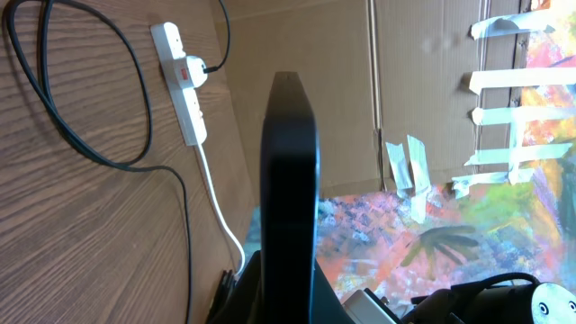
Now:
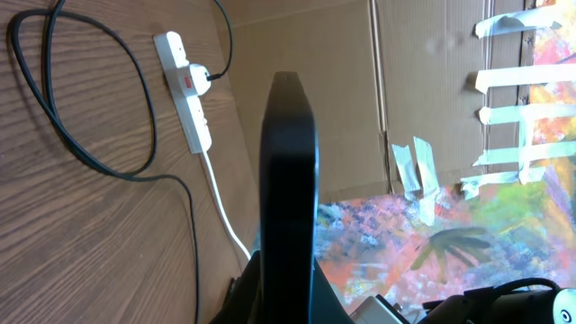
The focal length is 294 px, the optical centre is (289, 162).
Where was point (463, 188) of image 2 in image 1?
[454, 187]
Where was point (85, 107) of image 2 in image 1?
[81, 96]
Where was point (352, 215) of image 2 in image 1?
[344, 211]
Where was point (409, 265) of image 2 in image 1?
[398, 262]
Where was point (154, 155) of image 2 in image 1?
[149, 146]
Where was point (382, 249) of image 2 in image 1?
[373, 246]
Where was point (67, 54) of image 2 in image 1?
[63, 41]
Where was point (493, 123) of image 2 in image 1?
[485, 124]
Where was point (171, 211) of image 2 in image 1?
[165, 202]
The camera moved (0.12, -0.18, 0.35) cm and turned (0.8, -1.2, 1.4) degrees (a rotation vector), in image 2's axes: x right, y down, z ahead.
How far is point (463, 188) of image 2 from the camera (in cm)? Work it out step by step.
Match in image 1: (454, 187)
Lens distortion: small
Without the rotation = (454, 187) rotated by (-0.8, 1.2, -1.4) degrees = (463, 187)
Shift in y = 187 − 188 = -1 px, too small to triangulate
Depth ≈ 96.4 cm
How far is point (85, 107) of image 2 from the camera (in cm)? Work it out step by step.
Match in image 1: (81, 96)
Lens distortion: small
Without the rotation = (81, 96) rotated by (-0.8, 1.2, -1.4) degrees = (89, 106)
Shift in x = 89 − 85 = 4 px, too small to triangulate
Depth ≈ 30.1 cm
